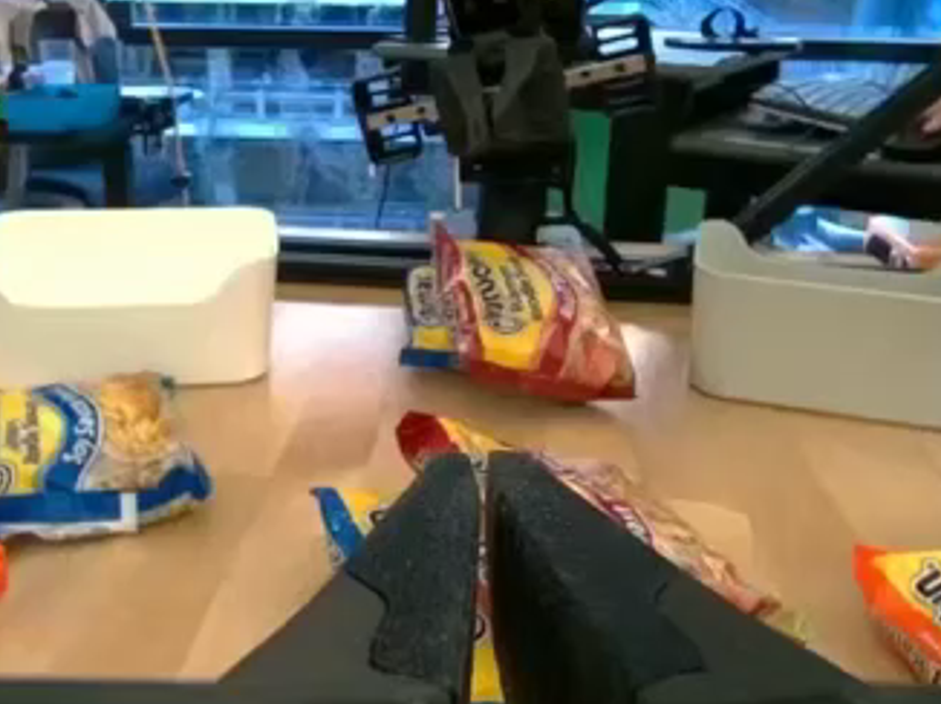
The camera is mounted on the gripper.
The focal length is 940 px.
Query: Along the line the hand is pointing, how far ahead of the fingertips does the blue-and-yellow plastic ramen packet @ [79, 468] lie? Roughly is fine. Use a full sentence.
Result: Along the tool axis, the blue-and-yellow plastic ramen packet @ [79, 468] sits beyond the tool tip by 29 centimeters.
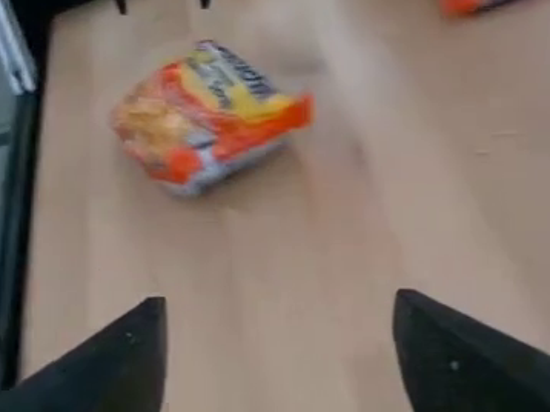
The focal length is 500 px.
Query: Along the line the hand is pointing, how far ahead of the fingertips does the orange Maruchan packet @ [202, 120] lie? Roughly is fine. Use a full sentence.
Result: Along the tool axis, the orange Maruchan packet @ [202, 120] sits beyond the tool tip by 22 centimeters.
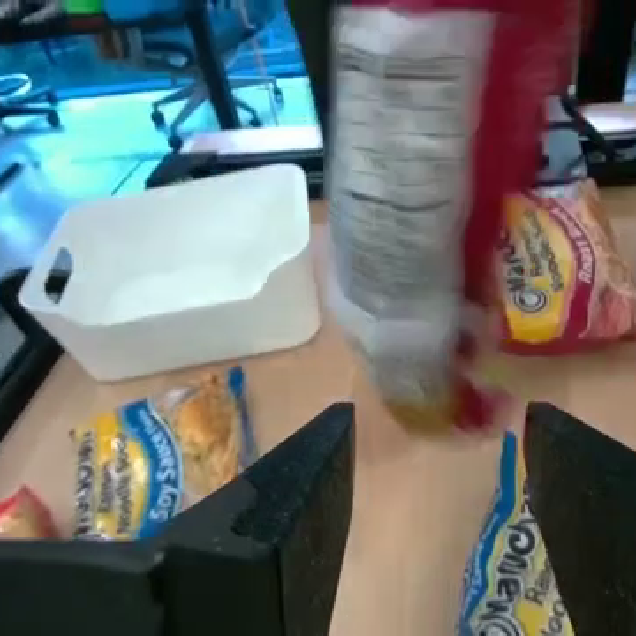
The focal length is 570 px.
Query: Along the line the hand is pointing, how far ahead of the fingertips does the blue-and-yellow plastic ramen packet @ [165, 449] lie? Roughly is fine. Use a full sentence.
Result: Along the tool axis, the blue-and-yellow plastic ramen packet @ [165, 449] sits beyond the tool tip by 19 centimeters.
